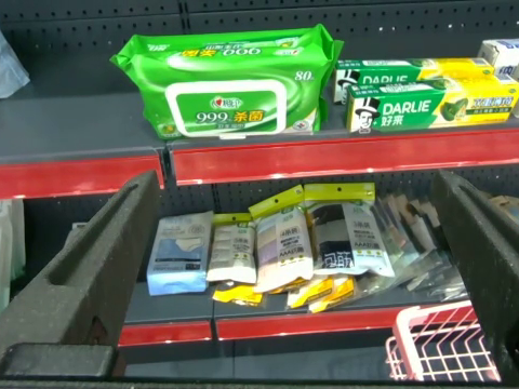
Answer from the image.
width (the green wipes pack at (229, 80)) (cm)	10.4
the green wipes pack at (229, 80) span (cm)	18.0
